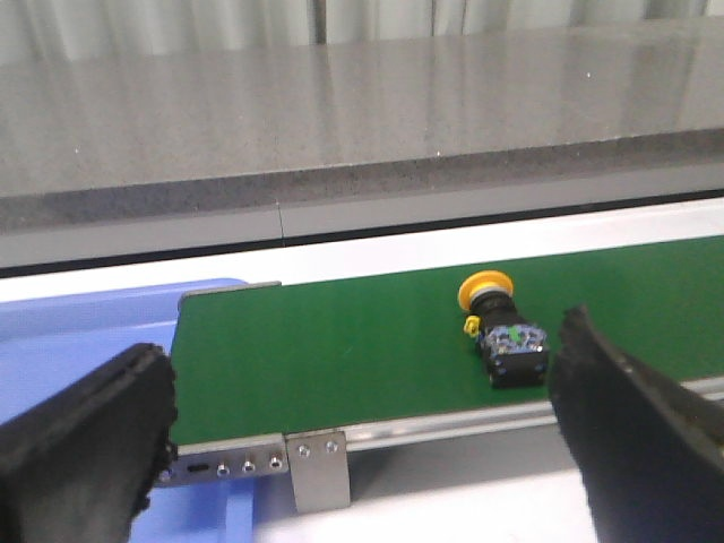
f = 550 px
Query: Distance from camera to the spot at (x=658, y=31) minus distance to the spot at (x=68, y=233): what is it? A rough figure will do.
Result: 0.50 meters
Query: The spot at (x=658, y=31) and the spot at (x=246, y=356): distance? A rough figure will do.
Result: 1.07 meters
Query: Estimate the camera's range to the spot at (x=246, y=356). A rough figure will do.
Result: 0.37 meters
Query: Estimate the distance between the camera and the spot at (x=558, y=121). A rough figure will do.
Result: 0.66 meters
Query: In three-dimensional space, how far apart are the spot at (x=68, y=233) and the spot at (x=540, y=463)? A rough figure will do.
Result: 0.49 meters
Query: Which object lies further away from the lens, the spot at (x=382, y=283) or the spot at (x=540, y=463)?
Result: The spot at (x=382, y=283)
Query: In three-dimensional space, how far apart are the spot at (x=558, y=121) and the spot at (x=382, y=283)? A rough figure will do.
Result: 0.36 meters
Query: In this picture, how far from the camera is the spot at (x=598, y=204)? A rough figure will do.
Result: 0.66 meters
